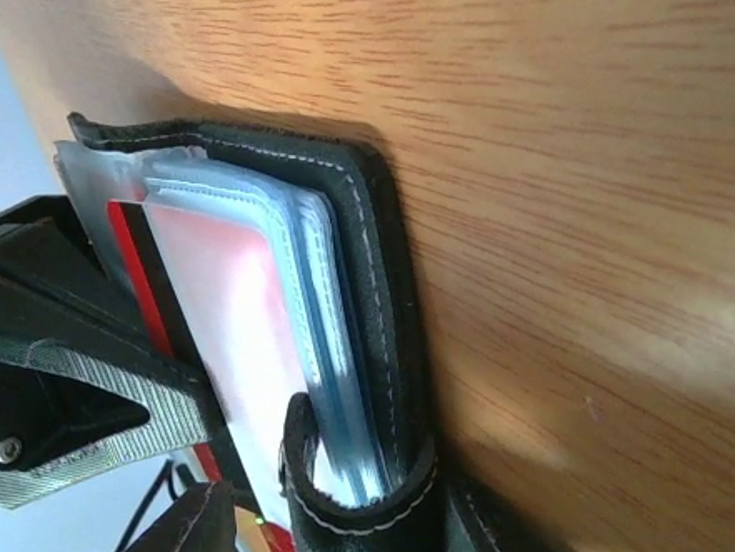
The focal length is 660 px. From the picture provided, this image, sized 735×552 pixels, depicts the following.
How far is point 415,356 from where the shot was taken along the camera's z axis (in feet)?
0.29

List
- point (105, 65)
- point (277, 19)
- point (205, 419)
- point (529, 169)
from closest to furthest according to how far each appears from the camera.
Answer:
point (529, 169) < point (277, 19) < point (205, 419) < point (105, 65)

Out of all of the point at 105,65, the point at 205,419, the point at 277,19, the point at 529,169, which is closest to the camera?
the point at 529,169

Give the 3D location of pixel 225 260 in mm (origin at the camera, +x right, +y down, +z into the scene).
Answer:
(-25, -3, 115)

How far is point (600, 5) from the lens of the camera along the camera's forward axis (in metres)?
0.05

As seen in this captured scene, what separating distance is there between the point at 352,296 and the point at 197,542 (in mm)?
36

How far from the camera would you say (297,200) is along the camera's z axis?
88mm

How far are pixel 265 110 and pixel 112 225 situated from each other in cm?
6.2

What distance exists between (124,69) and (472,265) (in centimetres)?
13.7

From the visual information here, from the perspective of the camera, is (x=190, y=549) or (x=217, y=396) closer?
(x=190, y=549)

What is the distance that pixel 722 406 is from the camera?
51 mm

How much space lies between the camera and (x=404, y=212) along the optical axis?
8.0 centimetres

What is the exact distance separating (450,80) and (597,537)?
0.170ft

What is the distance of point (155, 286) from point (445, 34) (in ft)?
0.32

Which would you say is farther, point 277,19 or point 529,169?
point 277,19

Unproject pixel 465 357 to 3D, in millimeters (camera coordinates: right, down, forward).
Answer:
(12, 10, 82)

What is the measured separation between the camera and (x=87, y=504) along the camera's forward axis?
772 millimetres

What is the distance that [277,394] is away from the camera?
12.0 centimetres

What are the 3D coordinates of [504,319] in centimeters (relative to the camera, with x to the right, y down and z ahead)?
(1.5, 0.5, 7.1)

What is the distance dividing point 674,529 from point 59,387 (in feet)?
0.52

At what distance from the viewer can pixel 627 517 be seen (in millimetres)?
67

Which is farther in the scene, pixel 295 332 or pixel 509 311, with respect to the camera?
pixel 295 332

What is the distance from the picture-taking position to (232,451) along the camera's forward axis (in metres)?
0.15
